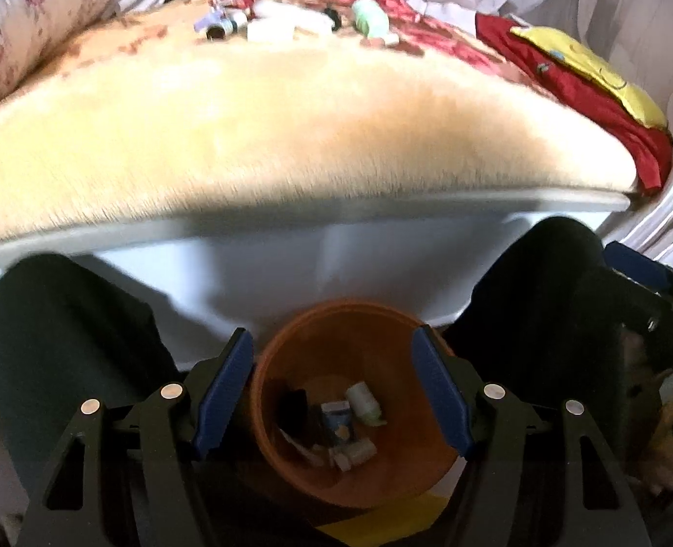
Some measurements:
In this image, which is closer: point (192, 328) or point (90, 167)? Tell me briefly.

The nearer to the camera, of point (192, 328) and point (90, 167), is point (90, 167).

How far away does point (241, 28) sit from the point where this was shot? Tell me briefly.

In this image, the depth of point (241, 28) is roughly 24.9 centimeters.

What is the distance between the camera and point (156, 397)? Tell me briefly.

Point (156, 397) sits 6.7 centimeters from the camera.

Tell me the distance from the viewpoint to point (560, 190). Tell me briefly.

Point (560, 190) appears at a camera distance of 23.7 centimeters.

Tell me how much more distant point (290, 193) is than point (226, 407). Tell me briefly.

The depth of point (290, 193) exceeds that of point (226, 407) by 7.1 centimeters.

